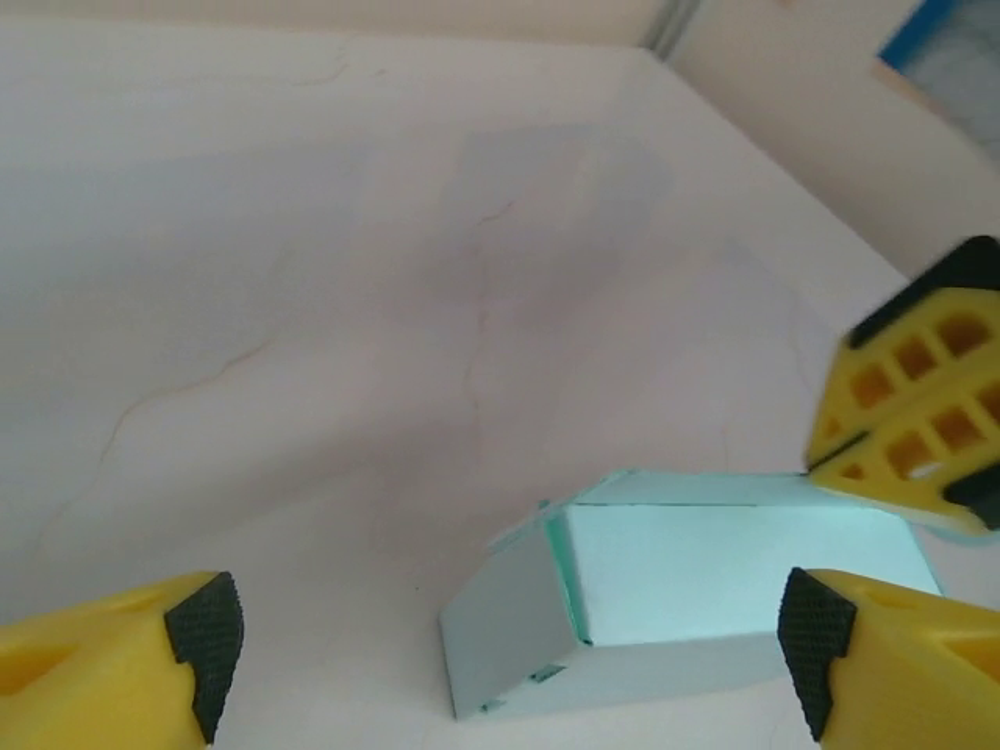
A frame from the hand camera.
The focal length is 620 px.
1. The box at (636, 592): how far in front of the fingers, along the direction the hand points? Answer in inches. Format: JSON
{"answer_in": 2.2}
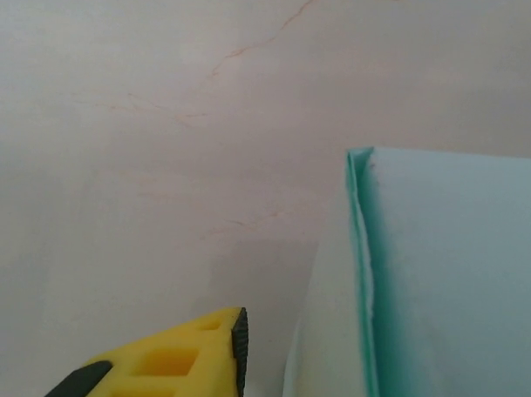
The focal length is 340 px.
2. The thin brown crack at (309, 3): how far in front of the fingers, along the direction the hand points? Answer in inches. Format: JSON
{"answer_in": 4.3}
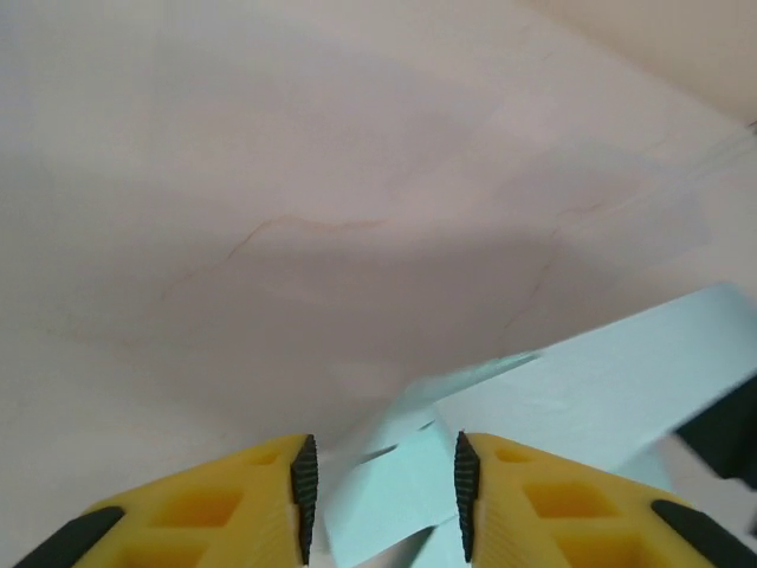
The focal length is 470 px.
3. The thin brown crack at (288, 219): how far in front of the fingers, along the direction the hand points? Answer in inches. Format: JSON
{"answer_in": 6.4}
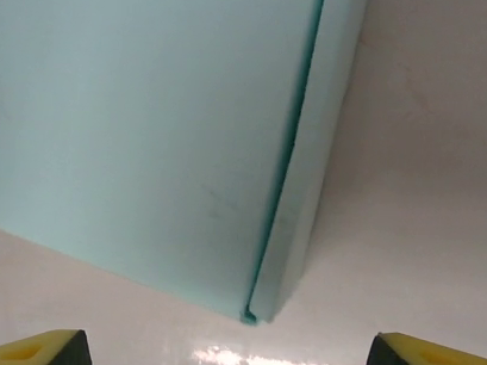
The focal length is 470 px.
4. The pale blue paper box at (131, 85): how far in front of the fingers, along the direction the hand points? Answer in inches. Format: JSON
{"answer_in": 2.5}
